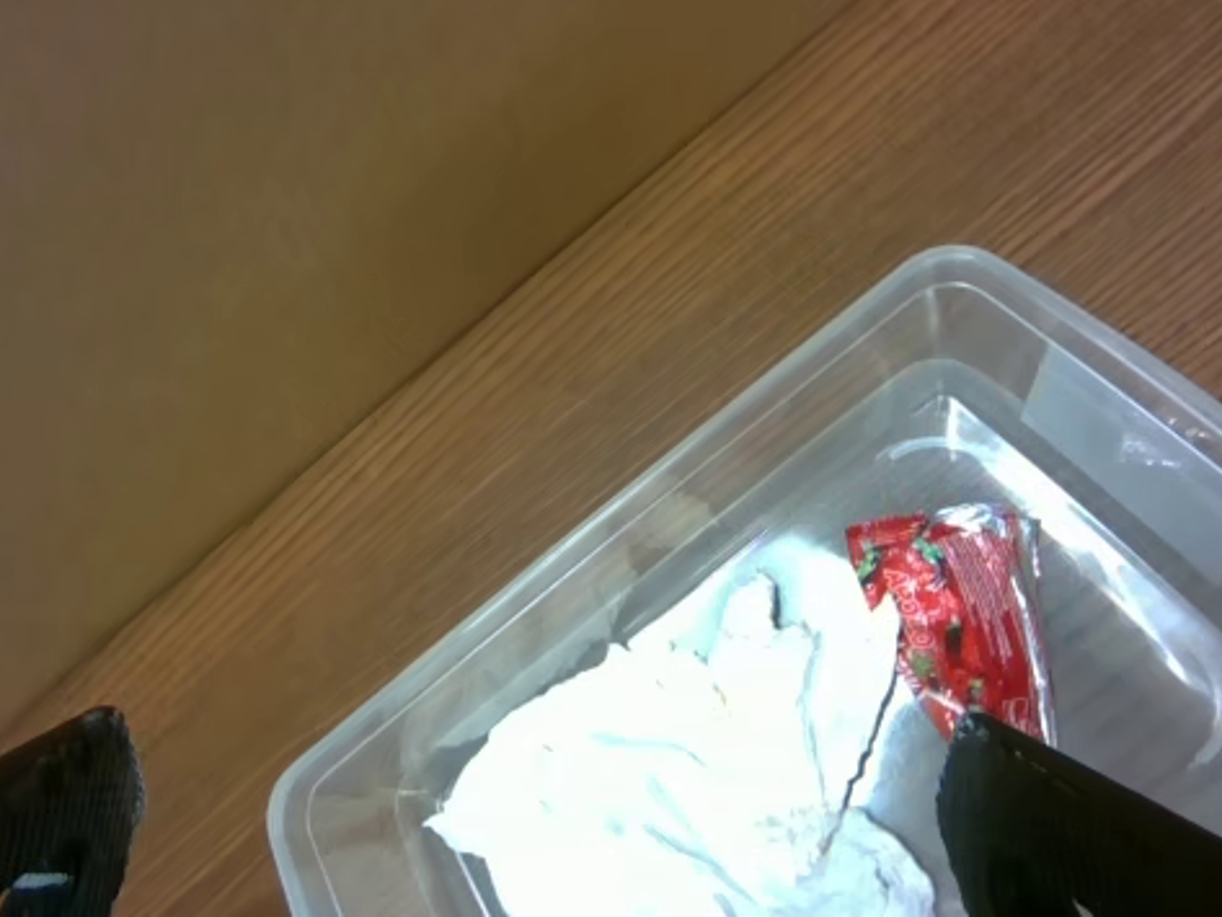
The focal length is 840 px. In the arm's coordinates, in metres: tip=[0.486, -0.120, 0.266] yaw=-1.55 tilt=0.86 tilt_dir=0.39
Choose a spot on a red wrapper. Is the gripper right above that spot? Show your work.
Red wrapper: at (946, 559)
Where the gripper would land: (799, 761)
Gap right in the image ≈ 0.059 m
Gap up in the image ≈ 0.071 m
Image right, in the arm's axes = (cos(yaw), sin(yaw)) = (cos(-1.55), sin(-1.55)) = (0.021, -1.000)
Image up, in the arm's axes = (-sin(yaw), cos(yaw)) = (1.000, 0.021)
Move = gap right · image right + gap up · image up = 0.059 · (0.021, -1.000) + 0.071 · (1.000, 0.021) = (0.072, -0.058) m
Target = tip + move = (0.486, -0.120) + (0.072, -0.058) = (0.558, -0.178) m
Length of the move = √(0.072² + (-0.058)²) = 0.092 m
Lined up (within 0.02 m)? 0.092 ≥ 0.02, so no
